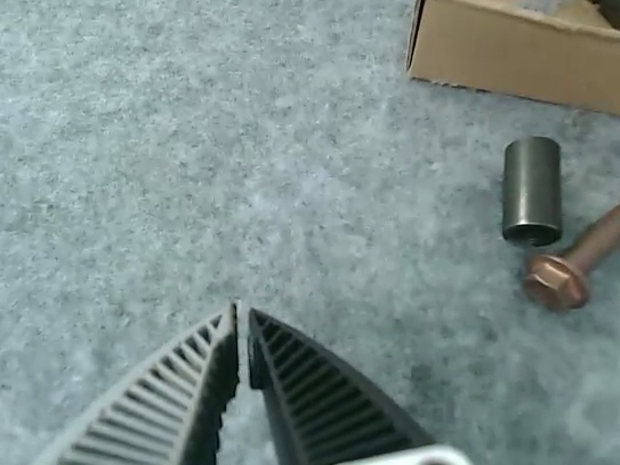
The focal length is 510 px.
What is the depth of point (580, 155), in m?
0.196
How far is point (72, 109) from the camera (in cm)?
21.8
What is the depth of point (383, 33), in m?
0.225
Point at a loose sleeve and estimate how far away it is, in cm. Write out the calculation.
Position in the image: (531, 187)
Edge pixels: (532, 136), (532, 246)
Apparent span = 246 - 136 = 110 px
Actual span ~ 3.7 cm
Depth = focal length * actual span / apparent span = 510 * 3.7 / 110 = 17.2 cm
